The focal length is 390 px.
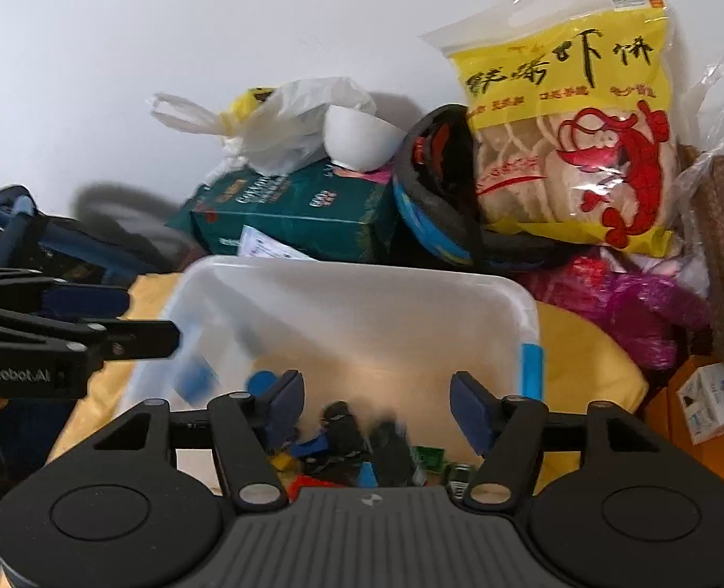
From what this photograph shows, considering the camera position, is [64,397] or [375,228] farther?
[375,228]

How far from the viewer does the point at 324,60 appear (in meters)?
0.467

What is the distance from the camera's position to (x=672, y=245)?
0.270m

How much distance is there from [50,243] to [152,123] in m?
0.307

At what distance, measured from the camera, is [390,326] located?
317mm

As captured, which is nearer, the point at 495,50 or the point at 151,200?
the point at 495,50

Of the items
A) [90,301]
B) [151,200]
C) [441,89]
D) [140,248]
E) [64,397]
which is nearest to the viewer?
[64,397]

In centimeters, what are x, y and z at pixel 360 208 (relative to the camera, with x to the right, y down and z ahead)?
(-0.2, -9.4, 42.8)

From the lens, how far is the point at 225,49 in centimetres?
48.9

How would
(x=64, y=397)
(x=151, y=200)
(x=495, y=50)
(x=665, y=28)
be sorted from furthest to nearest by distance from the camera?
1. (x=151, y=200)
2. (x=495, y=50)
3. (x=665, y=28)
4. (x=64, y=397)

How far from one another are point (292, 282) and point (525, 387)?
0.187 m

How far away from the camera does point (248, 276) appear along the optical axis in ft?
1.010

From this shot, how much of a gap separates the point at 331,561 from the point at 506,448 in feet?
0.139

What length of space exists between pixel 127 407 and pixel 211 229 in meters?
0.315

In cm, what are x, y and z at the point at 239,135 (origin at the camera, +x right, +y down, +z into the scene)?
(-14.1, -17.9, 40.7)

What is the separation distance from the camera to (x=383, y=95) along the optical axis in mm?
486

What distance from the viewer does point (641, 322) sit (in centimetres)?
29.5

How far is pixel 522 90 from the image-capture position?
12.87 inches

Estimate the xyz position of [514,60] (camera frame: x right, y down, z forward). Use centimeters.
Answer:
(16.5, -25.8, 35.5)

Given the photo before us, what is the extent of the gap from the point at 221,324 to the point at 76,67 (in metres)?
0.718

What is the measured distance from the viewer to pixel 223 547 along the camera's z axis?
1.74 inches

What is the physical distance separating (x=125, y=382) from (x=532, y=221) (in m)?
0.480

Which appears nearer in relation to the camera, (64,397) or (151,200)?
(64,397)
